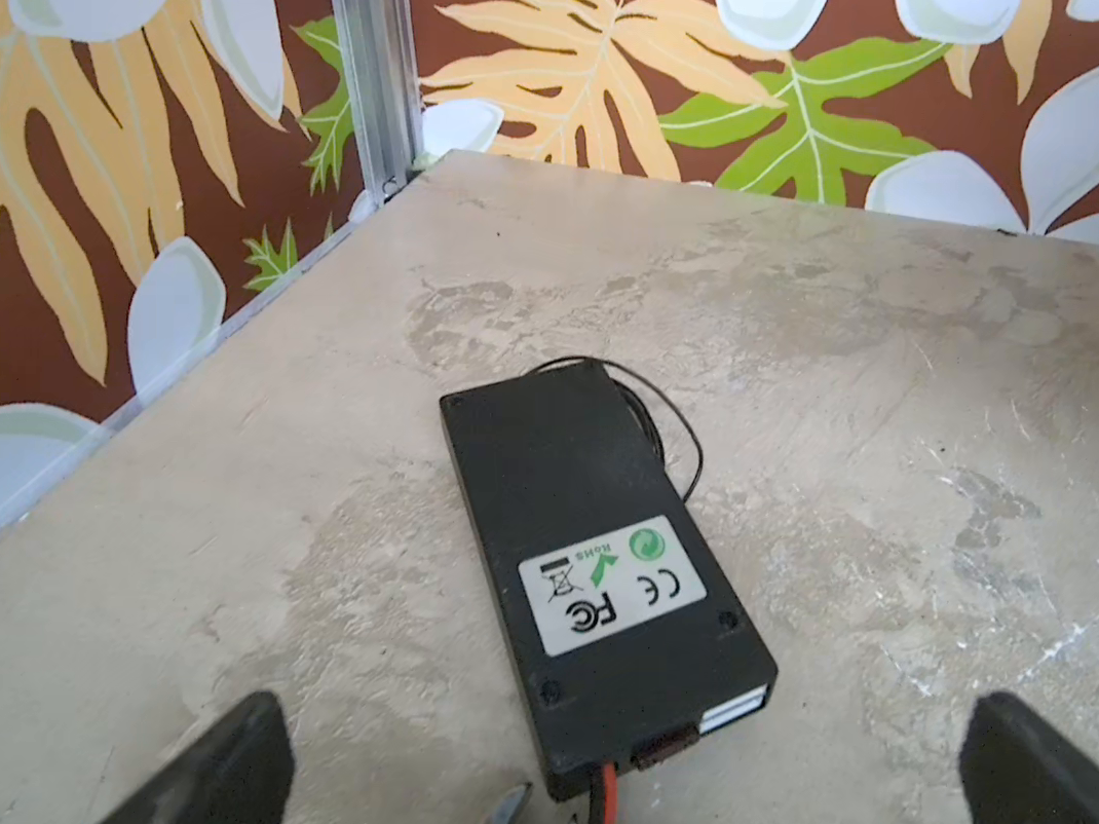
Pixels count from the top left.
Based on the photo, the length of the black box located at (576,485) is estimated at 139 millimeters.
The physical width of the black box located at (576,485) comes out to 66 millimeters.
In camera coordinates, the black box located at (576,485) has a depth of 235 millimeters.
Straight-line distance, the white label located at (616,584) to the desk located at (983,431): 192 millimeters.
